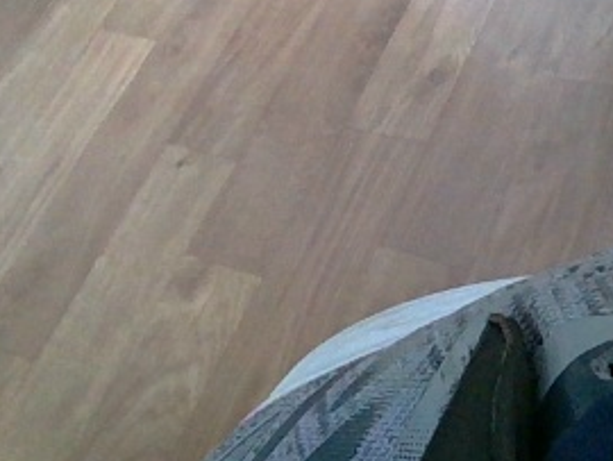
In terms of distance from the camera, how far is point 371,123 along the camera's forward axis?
3.191 ft

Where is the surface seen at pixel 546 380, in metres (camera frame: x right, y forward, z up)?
(0.023, 0.086, -0.014)

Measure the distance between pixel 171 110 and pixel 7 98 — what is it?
0.275 meters

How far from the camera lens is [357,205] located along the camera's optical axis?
0.925 m

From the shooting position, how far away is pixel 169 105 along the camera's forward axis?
1.126 m

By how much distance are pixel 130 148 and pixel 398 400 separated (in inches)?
40.55

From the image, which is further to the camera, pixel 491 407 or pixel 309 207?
pixel 309 207

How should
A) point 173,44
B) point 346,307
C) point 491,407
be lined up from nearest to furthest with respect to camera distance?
1. point 491,407
2. point 346,307
3. point 173,44

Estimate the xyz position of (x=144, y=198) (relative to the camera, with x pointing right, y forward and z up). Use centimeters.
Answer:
(-18.0, 106.7, 3.8)

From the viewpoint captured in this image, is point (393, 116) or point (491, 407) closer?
point (491, 407)

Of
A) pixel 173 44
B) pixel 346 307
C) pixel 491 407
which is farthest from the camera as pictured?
pixel 173 44

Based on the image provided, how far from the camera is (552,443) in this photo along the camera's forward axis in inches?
2.99

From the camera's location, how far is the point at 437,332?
0.409ft

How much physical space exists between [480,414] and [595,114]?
32.65 inches

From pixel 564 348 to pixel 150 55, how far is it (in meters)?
1.145

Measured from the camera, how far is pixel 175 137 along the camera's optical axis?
3.592 ft

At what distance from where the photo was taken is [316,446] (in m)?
0.121

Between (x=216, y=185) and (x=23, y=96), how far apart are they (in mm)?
375

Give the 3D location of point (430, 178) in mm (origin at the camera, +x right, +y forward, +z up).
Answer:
(124, 901, 52)

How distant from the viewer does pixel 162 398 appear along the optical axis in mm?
925

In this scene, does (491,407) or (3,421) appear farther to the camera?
(3,421)

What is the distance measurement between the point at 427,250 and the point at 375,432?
753 mm

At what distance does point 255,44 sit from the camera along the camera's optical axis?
43.91 inches
